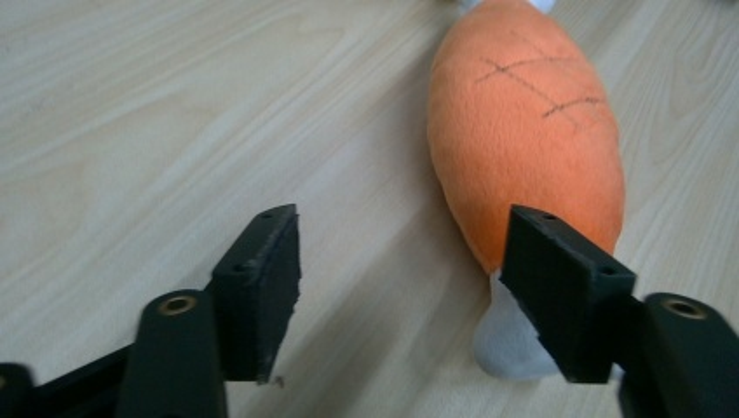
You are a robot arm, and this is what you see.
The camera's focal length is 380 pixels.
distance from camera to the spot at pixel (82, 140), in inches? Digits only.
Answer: 5.8
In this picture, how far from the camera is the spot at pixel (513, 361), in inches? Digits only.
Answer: 3.9
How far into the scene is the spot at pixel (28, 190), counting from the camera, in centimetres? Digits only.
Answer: 13.6
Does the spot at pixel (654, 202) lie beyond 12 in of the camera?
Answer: No.
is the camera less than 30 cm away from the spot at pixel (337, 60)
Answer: Yes.
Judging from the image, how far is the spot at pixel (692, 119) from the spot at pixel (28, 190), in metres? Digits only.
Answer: 0.323
